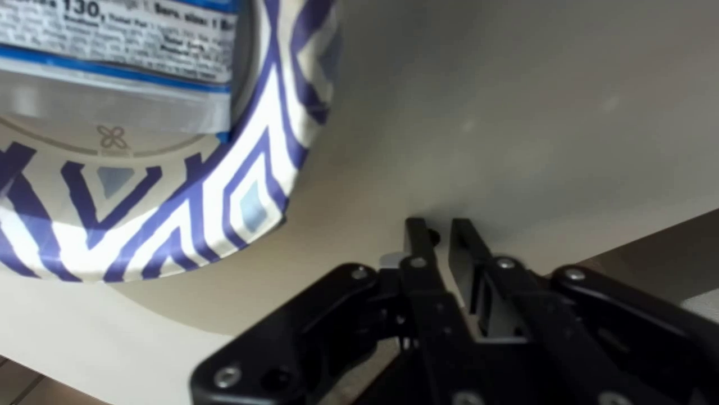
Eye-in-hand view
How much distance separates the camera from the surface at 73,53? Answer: 95 mm.
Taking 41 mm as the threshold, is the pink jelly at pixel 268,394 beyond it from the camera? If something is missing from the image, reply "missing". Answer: missing
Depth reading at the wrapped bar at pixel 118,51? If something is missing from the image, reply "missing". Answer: 99 mm.
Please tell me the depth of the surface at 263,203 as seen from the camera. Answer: 117 mm.
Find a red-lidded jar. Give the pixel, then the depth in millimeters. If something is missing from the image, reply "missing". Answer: missing
